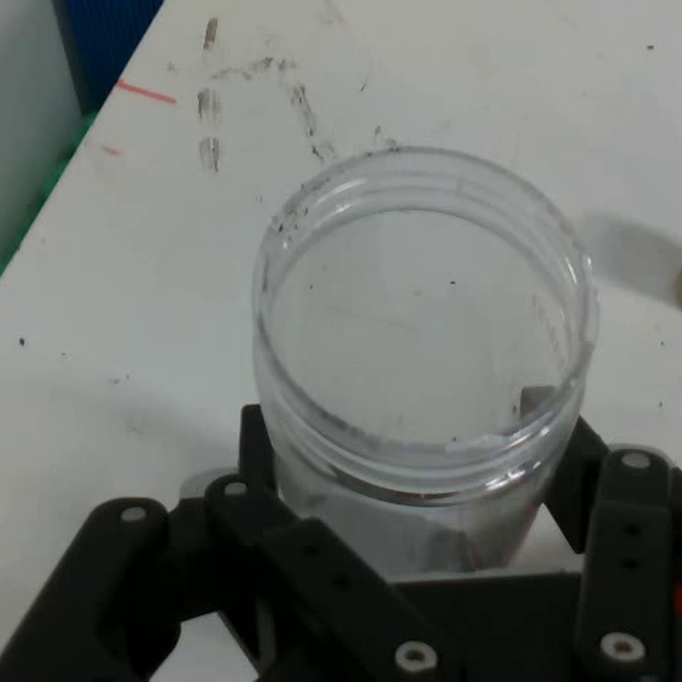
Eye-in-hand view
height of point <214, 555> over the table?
18.9 centimetres
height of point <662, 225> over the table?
0.0 centimetres
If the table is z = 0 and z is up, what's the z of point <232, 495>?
19.1 centimetres
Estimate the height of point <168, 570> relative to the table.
19.2 centimetres
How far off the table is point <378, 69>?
0.0 centimetres
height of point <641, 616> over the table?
22.8 centimetres
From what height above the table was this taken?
33.1 centimetres
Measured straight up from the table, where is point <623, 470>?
19.3 centimetres
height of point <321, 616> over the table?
22.5 centimetres
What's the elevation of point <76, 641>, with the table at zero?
21.7 centimetres
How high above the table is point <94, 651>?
21.9 centimetres
